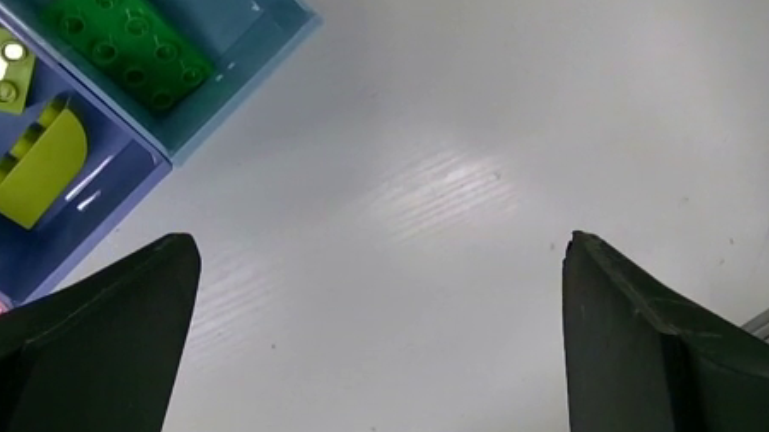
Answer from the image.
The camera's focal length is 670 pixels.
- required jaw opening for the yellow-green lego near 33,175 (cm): 2.5
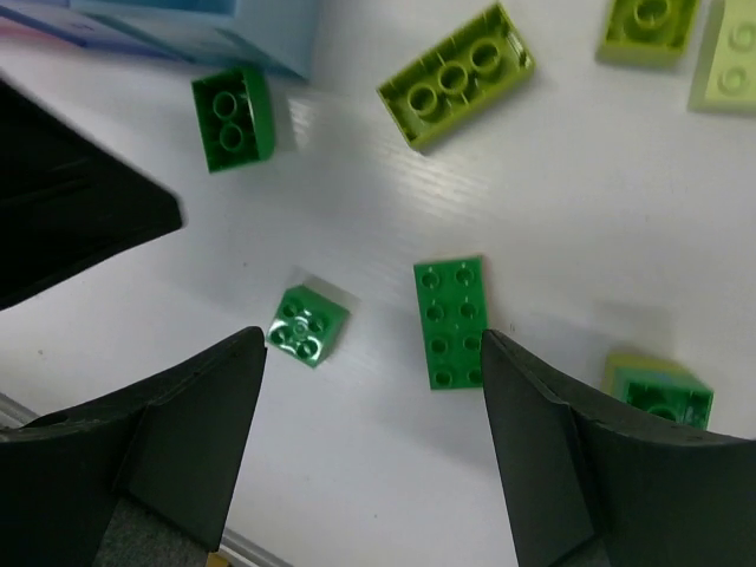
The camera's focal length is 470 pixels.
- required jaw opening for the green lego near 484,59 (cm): 3.4
